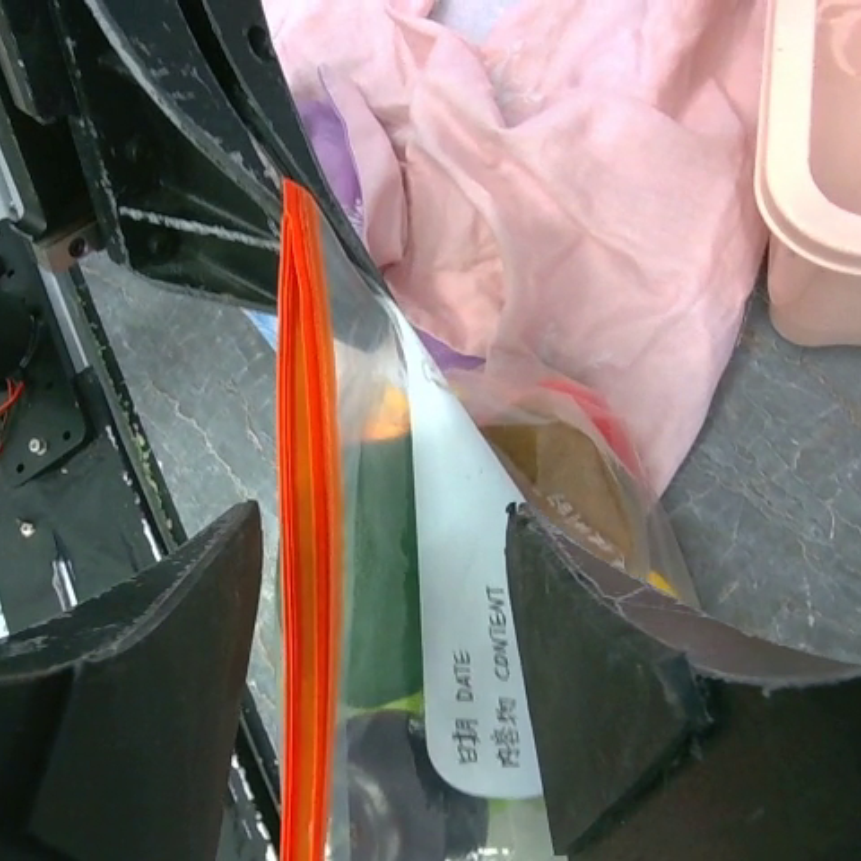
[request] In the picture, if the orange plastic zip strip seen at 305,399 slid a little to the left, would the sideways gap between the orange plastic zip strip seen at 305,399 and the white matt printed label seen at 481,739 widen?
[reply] yes
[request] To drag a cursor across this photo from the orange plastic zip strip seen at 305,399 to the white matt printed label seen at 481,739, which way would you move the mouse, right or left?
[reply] right
